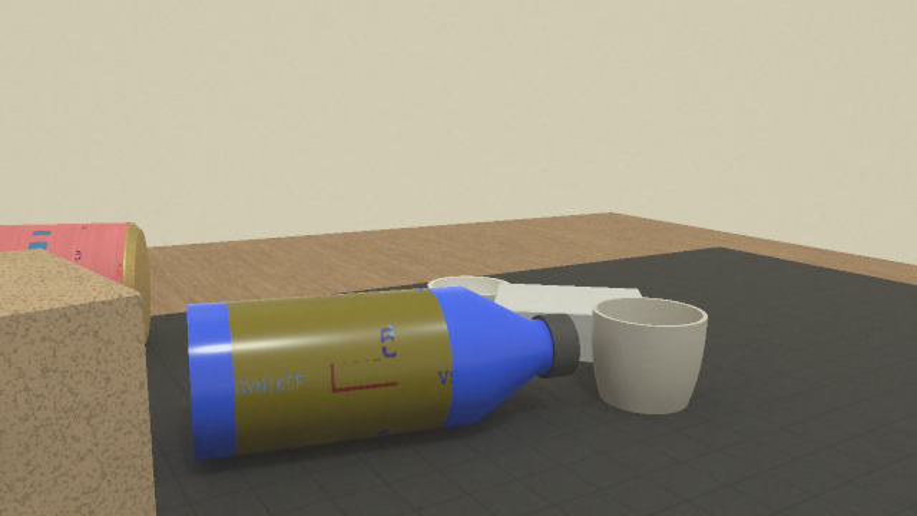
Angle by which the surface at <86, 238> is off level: 29 deg
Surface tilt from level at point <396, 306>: 22 deg
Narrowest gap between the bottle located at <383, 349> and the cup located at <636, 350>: 17 mm
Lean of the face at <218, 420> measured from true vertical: 10 deg
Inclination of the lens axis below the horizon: 11 deg
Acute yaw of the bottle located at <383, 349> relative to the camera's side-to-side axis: 20 deg
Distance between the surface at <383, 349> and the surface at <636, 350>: 123 mm
